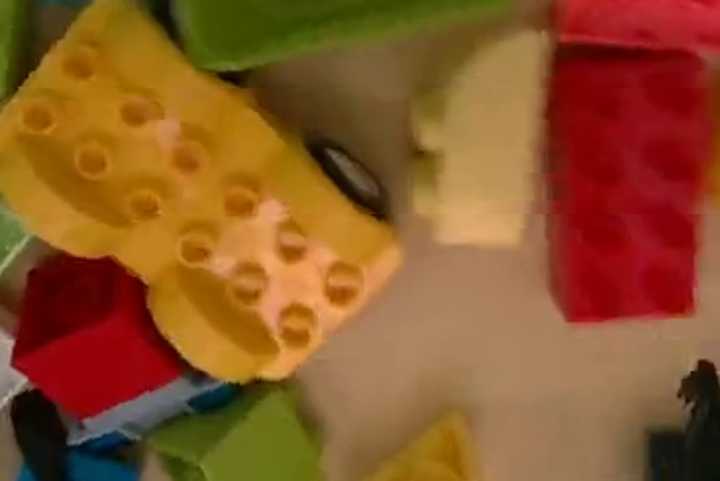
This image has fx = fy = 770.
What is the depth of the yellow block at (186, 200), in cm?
18.5
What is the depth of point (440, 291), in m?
0.211
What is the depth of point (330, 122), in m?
0.199
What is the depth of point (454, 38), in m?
0.192
